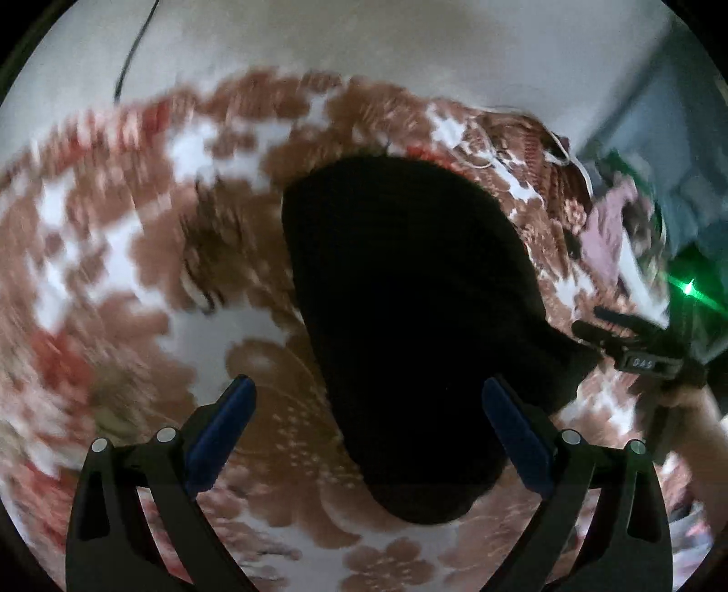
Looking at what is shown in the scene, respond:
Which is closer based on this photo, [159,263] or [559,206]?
[159,263]

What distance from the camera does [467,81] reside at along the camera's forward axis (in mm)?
469

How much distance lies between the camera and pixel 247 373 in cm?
22.8

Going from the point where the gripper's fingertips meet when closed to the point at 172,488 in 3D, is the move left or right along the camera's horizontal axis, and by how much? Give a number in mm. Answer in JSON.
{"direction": "left", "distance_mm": 48}

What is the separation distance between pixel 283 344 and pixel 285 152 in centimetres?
28.6

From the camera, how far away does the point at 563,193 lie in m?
0.608

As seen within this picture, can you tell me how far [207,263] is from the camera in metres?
0.267

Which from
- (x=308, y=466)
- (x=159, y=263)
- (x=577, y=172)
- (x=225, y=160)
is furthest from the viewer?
(x=577, y=172)

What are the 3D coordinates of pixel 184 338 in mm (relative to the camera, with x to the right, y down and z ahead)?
(-174, 36, 221)

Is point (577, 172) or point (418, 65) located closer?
point (418, 65)

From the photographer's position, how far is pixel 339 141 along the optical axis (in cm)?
39.4

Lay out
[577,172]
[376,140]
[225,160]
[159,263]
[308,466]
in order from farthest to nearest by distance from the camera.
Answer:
[577,172], [376,140], [225,160], [159,263], [308,466]

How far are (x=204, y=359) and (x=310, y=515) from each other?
0.168 metres

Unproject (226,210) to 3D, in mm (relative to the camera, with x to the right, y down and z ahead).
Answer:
(-180, -115, 309)

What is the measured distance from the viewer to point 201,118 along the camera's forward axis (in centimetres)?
32.1

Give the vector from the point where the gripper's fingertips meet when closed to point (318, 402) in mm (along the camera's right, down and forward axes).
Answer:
(-45, 56, 106)

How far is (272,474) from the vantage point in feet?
0.627

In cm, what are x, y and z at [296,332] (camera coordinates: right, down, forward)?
(-6.9, 3.0, 26.2)

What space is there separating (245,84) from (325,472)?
57.0 centimetres

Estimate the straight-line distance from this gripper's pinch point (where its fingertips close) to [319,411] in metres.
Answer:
0.127

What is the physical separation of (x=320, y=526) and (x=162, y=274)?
293 mm

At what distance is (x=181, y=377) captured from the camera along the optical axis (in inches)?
8.00

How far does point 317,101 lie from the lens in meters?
0.387

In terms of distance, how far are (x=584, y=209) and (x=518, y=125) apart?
1.016ft

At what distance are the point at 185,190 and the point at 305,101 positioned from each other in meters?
0.251

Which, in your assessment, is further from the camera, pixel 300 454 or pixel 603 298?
pixel 603 298

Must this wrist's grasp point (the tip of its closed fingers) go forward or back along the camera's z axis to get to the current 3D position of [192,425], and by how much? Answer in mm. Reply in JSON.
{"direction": "back", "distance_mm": 59}
